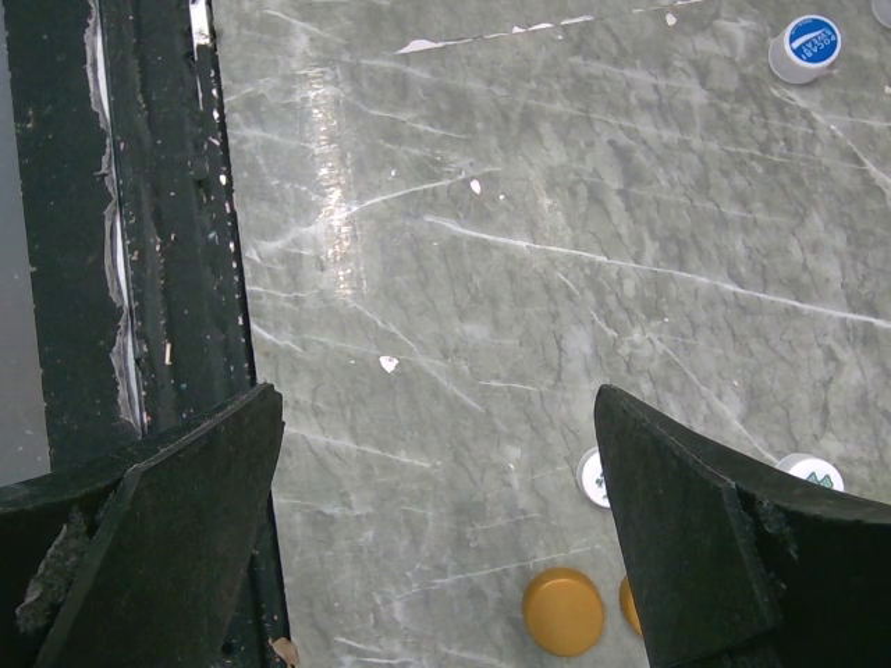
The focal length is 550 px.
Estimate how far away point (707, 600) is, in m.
0.081
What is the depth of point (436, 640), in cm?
28.0
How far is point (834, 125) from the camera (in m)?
0.290
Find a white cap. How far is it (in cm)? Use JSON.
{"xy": [802, 52], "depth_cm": 27.9}
